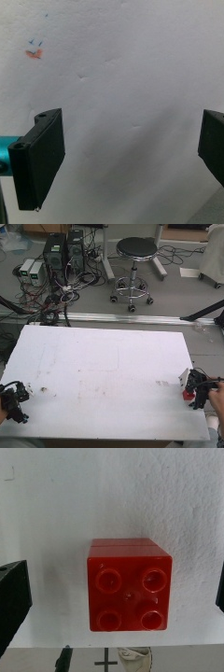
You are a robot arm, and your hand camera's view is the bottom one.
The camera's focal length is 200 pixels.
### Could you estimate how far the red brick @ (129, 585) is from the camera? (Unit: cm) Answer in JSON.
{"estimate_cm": 7.6}

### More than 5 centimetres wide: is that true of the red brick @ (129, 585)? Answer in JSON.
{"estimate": false}

